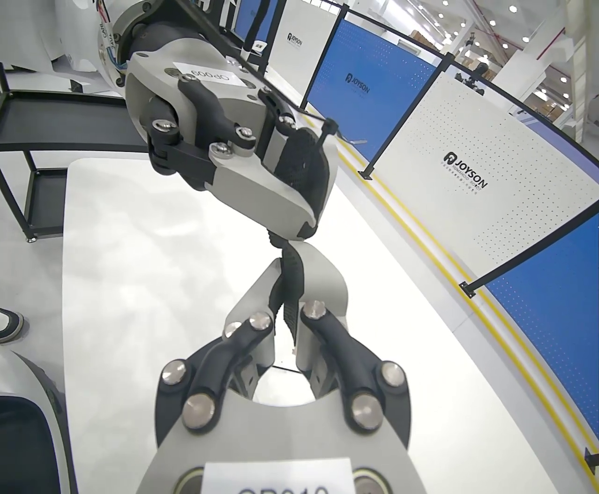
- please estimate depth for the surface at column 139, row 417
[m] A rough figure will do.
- 0.20 metres
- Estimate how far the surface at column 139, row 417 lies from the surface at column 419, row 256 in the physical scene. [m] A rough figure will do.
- 1.68 metres
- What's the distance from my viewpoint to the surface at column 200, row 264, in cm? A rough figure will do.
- 32 centimetres
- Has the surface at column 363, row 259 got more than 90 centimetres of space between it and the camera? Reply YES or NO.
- NO
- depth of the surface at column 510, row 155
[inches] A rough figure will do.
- 47 inches
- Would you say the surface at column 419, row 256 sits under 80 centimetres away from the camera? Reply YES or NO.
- NO
